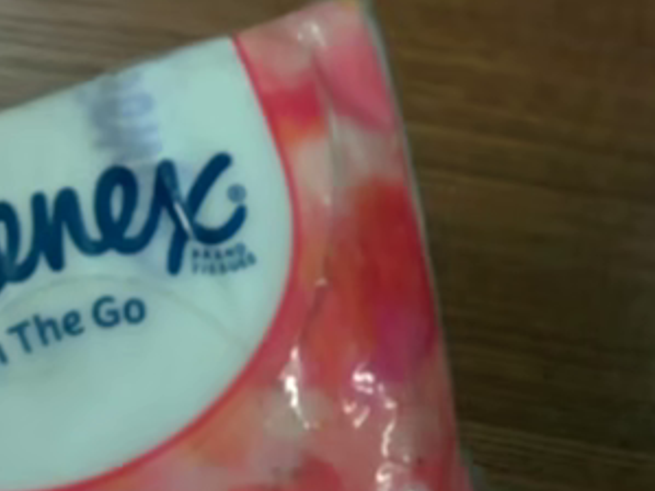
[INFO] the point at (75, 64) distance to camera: 0.196 m
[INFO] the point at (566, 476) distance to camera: 0.206 m
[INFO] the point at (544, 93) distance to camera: 0.200 m
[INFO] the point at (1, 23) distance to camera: 0.195 m
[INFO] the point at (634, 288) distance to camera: 0.203 m
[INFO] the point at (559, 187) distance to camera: 0.201 m
